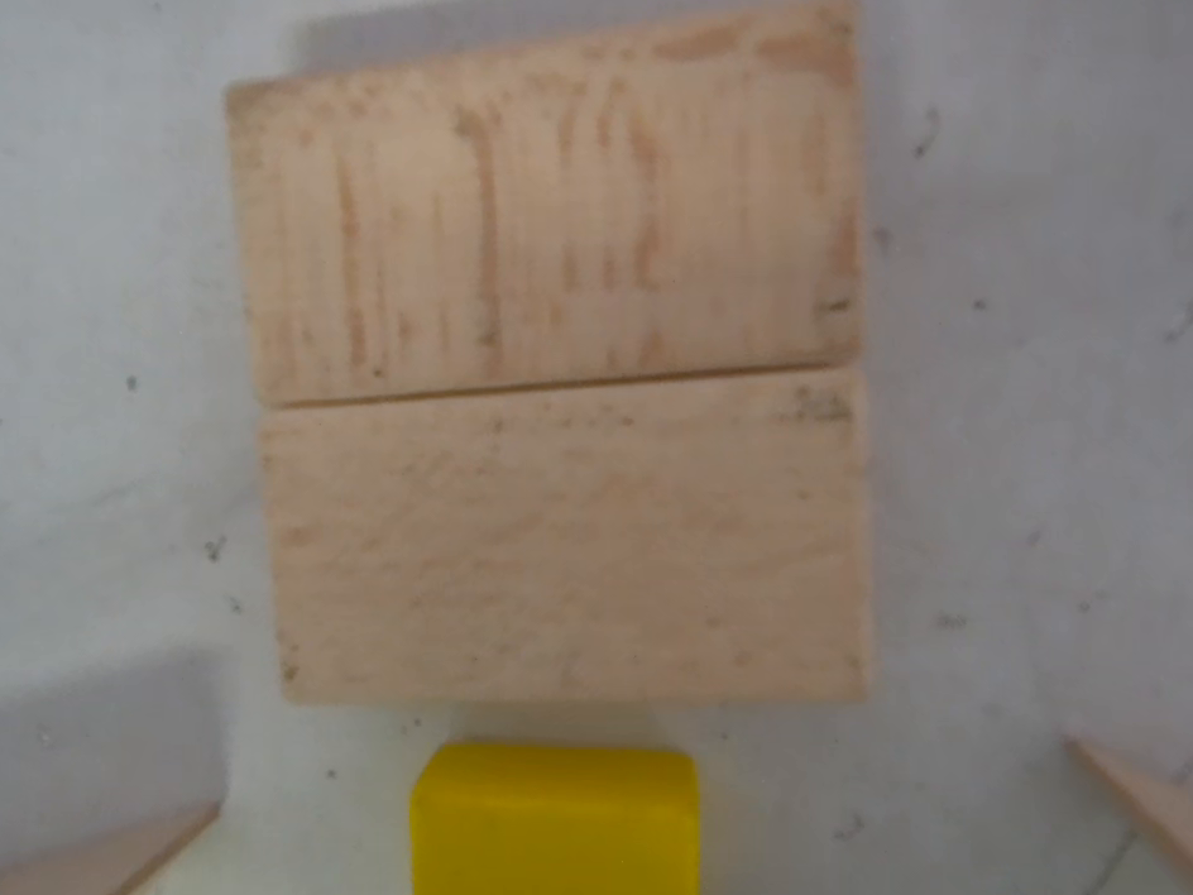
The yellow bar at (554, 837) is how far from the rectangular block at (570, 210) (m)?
~0.058 meters.

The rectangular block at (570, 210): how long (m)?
~0.060 meters.

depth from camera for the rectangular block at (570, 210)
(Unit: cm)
~8.0 centimeters.

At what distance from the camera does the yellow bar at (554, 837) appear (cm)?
~8.6 centimeters.

